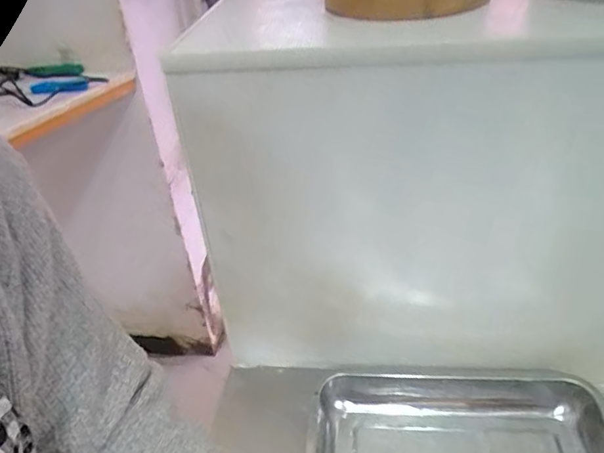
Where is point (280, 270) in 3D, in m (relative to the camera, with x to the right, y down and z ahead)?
(-0.027, 0.054, 0.623)

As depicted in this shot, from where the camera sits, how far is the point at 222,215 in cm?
58.2

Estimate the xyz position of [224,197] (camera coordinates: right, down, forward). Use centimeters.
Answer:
(-8.7, -3.3, 56.6)

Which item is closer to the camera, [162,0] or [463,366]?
[463,366]

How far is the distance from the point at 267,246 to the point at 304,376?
224 mm

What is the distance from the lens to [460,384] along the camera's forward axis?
0.631 metres

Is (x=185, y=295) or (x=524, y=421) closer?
(x=524, y=421)

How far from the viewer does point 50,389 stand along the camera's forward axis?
0.277 meters

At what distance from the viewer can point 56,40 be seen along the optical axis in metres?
1.043

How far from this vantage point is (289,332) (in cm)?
69.4

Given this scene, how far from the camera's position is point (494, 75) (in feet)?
1.374

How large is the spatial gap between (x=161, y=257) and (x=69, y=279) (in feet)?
3.867

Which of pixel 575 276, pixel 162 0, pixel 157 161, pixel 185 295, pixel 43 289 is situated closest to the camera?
pixel 43 289

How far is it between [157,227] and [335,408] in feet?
2.903

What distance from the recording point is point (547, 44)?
0.415 meters

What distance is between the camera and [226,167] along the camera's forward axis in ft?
1.776

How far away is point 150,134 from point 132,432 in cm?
96.3

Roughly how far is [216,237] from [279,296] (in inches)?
4.61

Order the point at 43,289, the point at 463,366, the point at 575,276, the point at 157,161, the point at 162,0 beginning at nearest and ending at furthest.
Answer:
the point at 43,289 < the point at 575,276 < the point at 463,366 < the point at 162,0 < the point at 157,161

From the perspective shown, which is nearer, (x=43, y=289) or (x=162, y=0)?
(x=43, y=289)

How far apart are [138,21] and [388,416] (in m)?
0.884

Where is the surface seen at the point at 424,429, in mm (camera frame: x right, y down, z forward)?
(155, 256, 635)

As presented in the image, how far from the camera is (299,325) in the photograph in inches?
26.84
